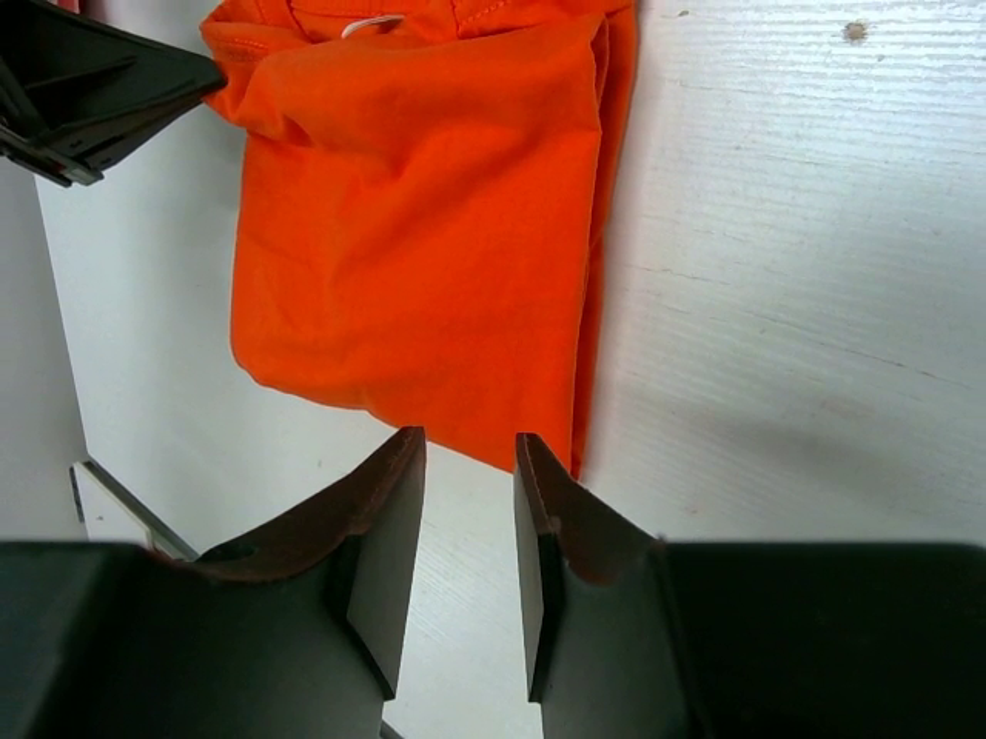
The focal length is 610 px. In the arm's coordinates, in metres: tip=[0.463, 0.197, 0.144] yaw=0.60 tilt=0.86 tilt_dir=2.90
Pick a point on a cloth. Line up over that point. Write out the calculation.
Cloth: at (429, 160)
Spot straight below the gripper: (673, 350)
Gap right in the picture ≈ -0.101 m
Gap up in the picture ≈ 0.075 m
Picture right, in the arm's axes = (cos(yaw), sin(yaw)) = (cos(0.60), sin(0.60)) = (0.825, 0.565)
Picture up, in the arm's axes = (-sin(yaw), cos(yaw)) = (-0.565, 0.825)
Move = gap right × picture right + gap up × picture up = -0.101 × (0.825, 0.565) + 0.075 × (-0.565, 0.825) = (-0.126, 0.005) m
Goal = tip + move = (0.463, 0.197) + (-0.126, 0.005) = (0.337, 0.202) m
Length of the move = √((-0.126)² + 0.005²) = 0.126 m
Already lined up (within 0.02 m)? 0.126 ≥ 0.02, so no
